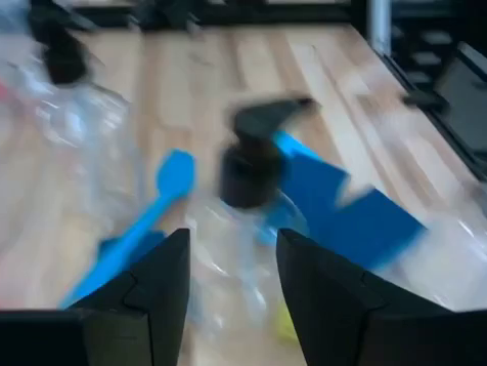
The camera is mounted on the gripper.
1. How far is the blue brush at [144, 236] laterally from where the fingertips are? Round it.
6 centimeters left
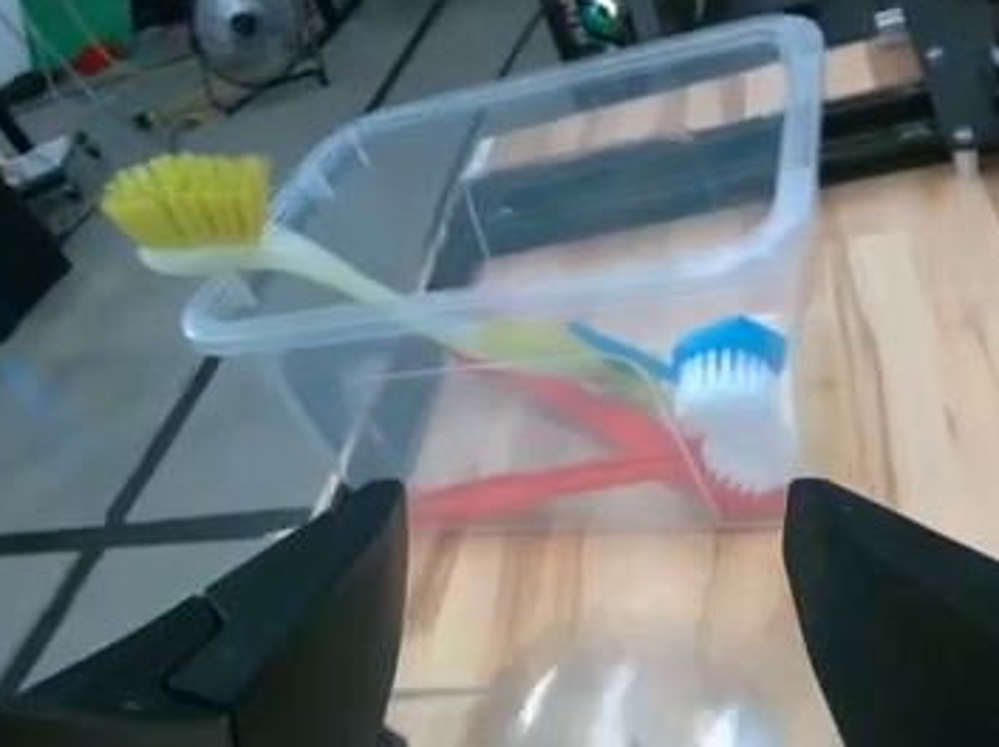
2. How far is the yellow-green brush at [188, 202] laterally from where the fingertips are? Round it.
14 centimeters left
